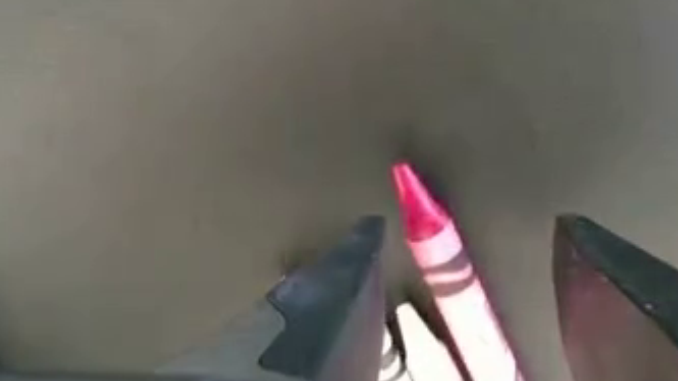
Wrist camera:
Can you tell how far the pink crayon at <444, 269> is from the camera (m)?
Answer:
The pink crayon at <444, 269> is at a depth of 0.114 metres.
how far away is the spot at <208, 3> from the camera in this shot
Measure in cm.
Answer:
The spot at <208, 3> appears at a camera distance of 10.9 centimetres.
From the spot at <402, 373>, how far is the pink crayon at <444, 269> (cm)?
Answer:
From the spot at <402, 373> to the pink crayon at <444, 269> it is 2.4 centimetres.
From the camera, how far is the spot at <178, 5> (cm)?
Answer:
The spot at <178, 5> sits 11.0 centimetres from the camera.
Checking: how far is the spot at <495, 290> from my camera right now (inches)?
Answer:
The range from the camera to the spot at <495, 290> is 4.8 inches.
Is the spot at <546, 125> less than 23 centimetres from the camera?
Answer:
Yep.
